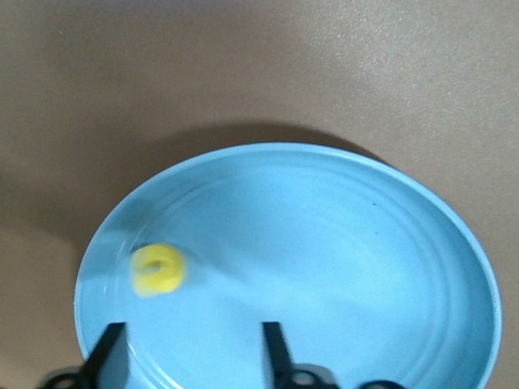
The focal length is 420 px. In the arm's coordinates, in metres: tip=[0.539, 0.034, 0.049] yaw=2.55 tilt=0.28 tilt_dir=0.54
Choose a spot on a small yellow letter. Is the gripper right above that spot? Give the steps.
Small yellow letter: pixel (158, 270)
Spot straight below the gripper: (210, 275)
Offset right in the image ≈ -0.025 m
Offset up in the image ≈ 0.004 m
Image right, in the arm's axes = (cos(yaw), sin(yaw)) = (cos(2.55), sin(2.55)) = (-0.830, 0.558)
Image up, in the arm's axes = (-sin(yaw), cos(yaw)) = (-0.558, -0.830)
Move = offset right × image right + offset up × image up = -0.025 × (-0.830, 0.558) + 0.004 × (-0.558, -0.830) = (0.019, -0.017) m
Target = tip + move = (0.539, 0.034) + (0.019, -0.017) = (0.558, 0.017) m
Distance to move = √(0.019² + (-0.017)²) = 0.025 m
Lined up (within 0.02 m)? 0.025 ≥ 0.02, so no
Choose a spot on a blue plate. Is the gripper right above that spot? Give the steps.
Blue plate: pixel (359, 284)
Spot straight below the gripper: (210, 275)
Offset right in the image ≈ 0.072 m
Offset up in the image ≈ -0.002 m
Image right, in the arm's axes = (cos(yaw), sin(yaw)) = (cos(2.55), sin(2.55)) = (-0.830, 0.558)
Image up, in the arm's axes = (-sin(yaw), cos(yaw)) = (-0.558, -0.830)
Move = offset right × image right + offset up × image up = 0.072 × (-0.830, 0.558) + (-0.002) × (-0.558, -0.830) = (-0.059, 0.042) m
Target = tip + move = (0.539, 0.034) + (-0.059, 0.042) = (0.480, 0.076) m
Distance to move = √((-0.059)² + 0.042²) = 0.072 m
Lined up (within 0.02 m)? 0.072 ≥ 0.02, so no
